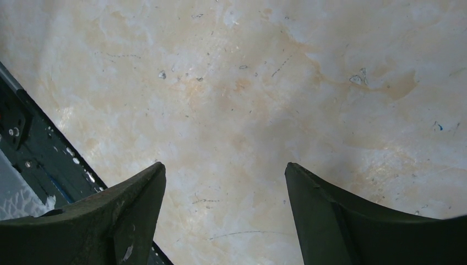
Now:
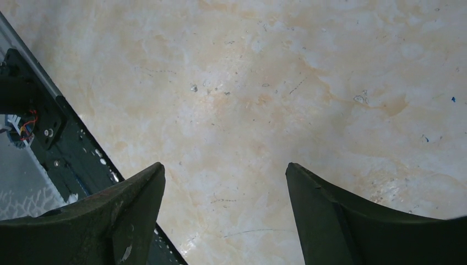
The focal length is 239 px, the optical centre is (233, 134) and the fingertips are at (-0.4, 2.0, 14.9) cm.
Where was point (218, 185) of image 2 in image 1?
[199, 184]
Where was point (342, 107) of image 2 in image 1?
[336, 91]
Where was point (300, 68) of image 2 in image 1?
[283, 43]
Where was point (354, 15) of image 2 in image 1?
out of view
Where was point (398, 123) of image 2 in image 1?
[405, 108]
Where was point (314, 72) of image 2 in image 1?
[300, 47]
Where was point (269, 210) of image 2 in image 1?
[256, 211]
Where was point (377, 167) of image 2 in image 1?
[378, 161]
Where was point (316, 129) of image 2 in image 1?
[304, 118]
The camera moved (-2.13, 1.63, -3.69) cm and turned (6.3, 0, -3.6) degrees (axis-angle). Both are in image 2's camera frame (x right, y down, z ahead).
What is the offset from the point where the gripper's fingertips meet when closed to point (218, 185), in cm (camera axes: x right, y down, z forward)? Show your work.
Match in image 1: (199, 184)
Lens distortion: small
Corrected for the turn = (199, 184) rotated by (-6.3, 0, 3.6) degrees = (194, 210)
Shift in y = 210 − 185 = 25 px
Pixels from centre = 210 − 134 = 76 px
Depth = (focal length × move down − pixels from centre × move ahead) ÷ shift = (239 × 1.63 − 76 × (-3.69)) ÷ 25 = (389.57 − (-280.44)) ÷ 25 = 670.01 ÷ 25 = 26.8 cm
Right of the camera = (x − centre x) × depth ÷ focal length = (218 − 233) × 26.8 ÷ 239 = -1.7 cm
Down from the camera = (y − centre y) × depth ÷ focal length = (185 − 134) × 26.8 ÷ 239 = 5.7 cm
Offset = (right, down, depth) − fingertips = (-1.7, 5.7, 26.8) − (-0.4, 2.0, 14.9) = (-1.3, 3.7, 11.9) cm
If I closed now, would that point be between the fingertips? no
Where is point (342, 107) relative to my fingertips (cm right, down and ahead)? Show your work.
Match in image 1: (336, 91)
Lens distortion: small
Corrected for the turn = (336, 91) rotated by (-6.3, 0, 3.6) degrees = (336, 124)
Shift in y = 124 − 107 = 17 px
Pixels from centre = 124 − 134 = -10 px
Depth = (focal length × move down − pixels from centre × move ahead) ÷ shift = (239 × 1.63 − (-10) × (-3.69)) ÷ 17 = (389.57 − 36.9) ÷ 17 = 352.67 ÷ 17 = 20.7 cm
Right of the camera = (x − centre x) × depth ÷ focal length = (342 − 233) × 20.7 ÷ 239 = 9.4 cm
Down from the camera = (y − centre y) × depth ÷ focal length = (107 − 134) × 20.7 ÷ 239 = -2.3 cm
Offset = (right, down, depth) − fingertips = (9.4, -2.3, 20.7) − (-0.4, 2.0, 14.9) = (9.8, -4.3, 5.8) cm
If I closed now, would that point be between the fingertips? no
